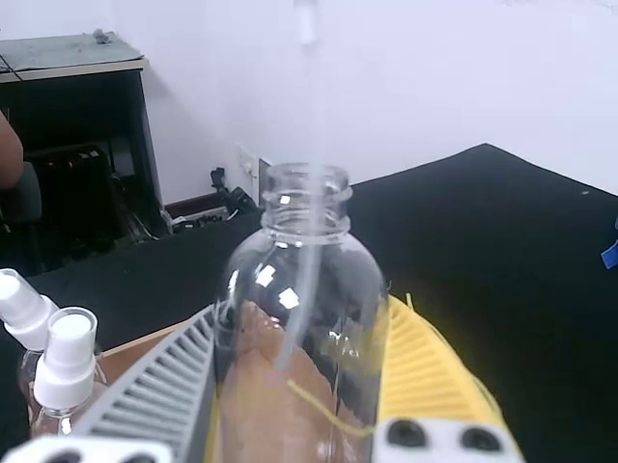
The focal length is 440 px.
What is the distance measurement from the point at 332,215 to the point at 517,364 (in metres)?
0.33

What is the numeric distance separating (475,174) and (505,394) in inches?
16.66

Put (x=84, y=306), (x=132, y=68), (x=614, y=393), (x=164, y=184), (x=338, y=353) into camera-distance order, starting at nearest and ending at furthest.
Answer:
(x=338, y=353)
(x=614, y=393)
(x=84, y=306)
(x=132, y=68)
(x=164, y=184)

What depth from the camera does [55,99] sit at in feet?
4.96

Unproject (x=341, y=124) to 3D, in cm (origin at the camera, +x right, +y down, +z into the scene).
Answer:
(10.9, -25.8, 111.5)

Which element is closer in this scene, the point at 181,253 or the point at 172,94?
the point at 181,253

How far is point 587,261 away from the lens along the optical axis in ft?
1.58

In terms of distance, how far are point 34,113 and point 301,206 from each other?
1.71 metres

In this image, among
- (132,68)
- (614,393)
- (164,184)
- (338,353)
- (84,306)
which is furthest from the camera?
(164,184)

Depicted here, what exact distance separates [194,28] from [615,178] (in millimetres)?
1421

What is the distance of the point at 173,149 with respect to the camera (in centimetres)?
180.0

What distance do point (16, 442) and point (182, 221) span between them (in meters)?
1.65

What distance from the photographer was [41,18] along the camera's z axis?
152.7 centimetres

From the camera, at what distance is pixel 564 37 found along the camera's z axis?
2.048 feet

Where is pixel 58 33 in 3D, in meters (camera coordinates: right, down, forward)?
(-0.856, -0.690, 1.568)

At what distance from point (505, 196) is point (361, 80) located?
0.51 metres

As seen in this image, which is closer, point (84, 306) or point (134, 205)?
point (84, 306)

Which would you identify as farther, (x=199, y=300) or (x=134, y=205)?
(x=134, y=205)

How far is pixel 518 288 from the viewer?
44.4 centimetres

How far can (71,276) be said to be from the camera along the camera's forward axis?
0.47 meters

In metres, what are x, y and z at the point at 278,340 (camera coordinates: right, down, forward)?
(-0.004, 0.026, 0.098)

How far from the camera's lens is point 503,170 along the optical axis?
0.70 metres

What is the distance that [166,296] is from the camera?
0.44m
